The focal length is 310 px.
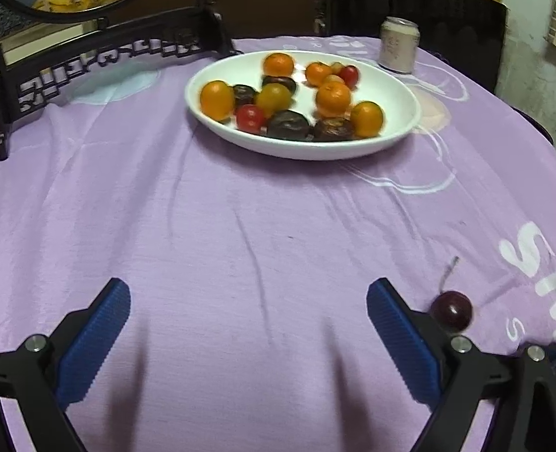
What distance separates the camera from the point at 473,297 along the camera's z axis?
0.179 meters

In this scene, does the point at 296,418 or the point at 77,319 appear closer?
the point at 77,319

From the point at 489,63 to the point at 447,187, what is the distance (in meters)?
1.424

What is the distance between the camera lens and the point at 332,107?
11.17 inches

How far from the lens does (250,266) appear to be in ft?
0.630

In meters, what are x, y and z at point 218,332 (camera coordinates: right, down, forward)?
(-0.032, 0.060, 0.162)

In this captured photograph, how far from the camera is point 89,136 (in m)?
0.287

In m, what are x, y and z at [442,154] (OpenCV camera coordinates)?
(0.178, -0.072, 0.287)

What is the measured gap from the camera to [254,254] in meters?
0.199

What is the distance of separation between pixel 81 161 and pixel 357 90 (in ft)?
1.116

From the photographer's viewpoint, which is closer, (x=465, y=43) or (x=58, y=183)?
(x=58, y=183)

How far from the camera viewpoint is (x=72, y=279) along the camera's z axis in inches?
6.73

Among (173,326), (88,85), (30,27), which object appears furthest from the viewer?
(30,27)

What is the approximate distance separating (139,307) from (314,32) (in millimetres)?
1172

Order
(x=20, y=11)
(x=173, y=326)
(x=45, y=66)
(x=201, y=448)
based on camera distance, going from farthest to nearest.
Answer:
(x=45, y=66)
(x=20, y=11)
(x=173, y=326)
(x=201, y=448)

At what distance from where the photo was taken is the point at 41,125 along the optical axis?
304 mm

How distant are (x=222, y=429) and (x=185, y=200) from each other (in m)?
0.165

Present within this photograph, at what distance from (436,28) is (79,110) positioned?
1309 mm

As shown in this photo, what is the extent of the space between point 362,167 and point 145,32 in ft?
1.193

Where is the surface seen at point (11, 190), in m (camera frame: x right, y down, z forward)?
(-0.274, -0.028, 0.224)

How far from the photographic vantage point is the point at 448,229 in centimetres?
21.9

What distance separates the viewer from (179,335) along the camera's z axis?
0.518ft

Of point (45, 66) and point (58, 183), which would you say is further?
point (45, 66)
